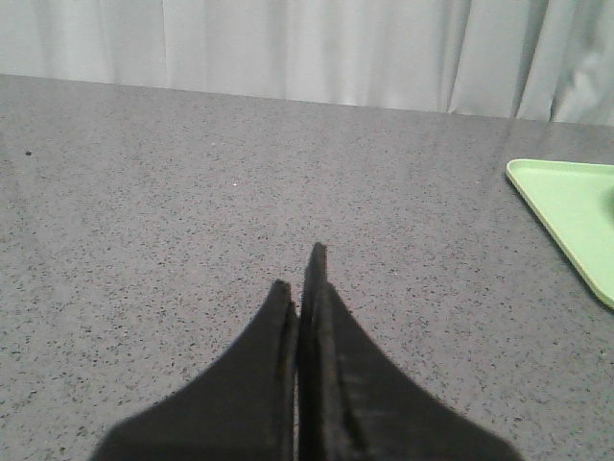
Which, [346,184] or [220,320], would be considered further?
[346,184]

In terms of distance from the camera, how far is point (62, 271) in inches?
14.66

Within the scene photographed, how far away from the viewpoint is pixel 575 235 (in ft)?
1.544

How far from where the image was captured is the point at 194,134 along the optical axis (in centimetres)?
60.2

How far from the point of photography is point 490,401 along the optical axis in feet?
0.994

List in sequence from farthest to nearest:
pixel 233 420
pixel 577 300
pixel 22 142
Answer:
pixel 22 142 > pixel 577 300 > pixel 233 420

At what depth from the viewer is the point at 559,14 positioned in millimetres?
669

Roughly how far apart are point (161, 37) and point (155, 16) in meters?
0.029

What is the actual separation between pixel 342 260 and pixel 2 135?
0.435 m

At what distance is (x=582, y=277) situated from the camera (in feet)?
1.353

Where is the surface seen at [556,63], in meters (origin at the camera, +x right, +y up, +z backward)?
(0.372, 0.217, -0.708)

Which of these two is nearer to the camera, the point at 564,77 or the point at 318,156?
the point at 318,156

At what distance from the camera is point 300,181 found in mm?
524

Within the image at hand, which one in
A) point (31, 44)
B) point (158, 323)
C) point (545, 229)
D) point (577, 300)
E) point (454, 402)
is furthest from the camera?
point (31, 44)

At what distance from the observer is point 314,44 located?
70.2cm

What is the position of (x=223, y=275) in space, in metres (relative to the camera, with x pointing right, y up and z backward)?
(-0.069, -0.054, -0.384)

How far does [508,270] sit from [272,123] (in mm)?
371

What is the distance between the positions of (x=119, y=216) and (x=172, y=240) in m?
0.064

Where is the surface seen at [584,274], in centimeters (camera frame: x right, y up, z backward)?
(23.9, -5.6, -40.9)

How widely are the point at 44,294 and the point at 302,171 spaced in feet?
0.957

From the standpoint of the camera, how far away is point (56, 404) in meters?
0.277

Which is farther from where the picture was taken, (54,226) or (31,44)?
(31,44)

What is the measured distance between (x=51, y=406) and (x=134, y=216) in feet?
0.652
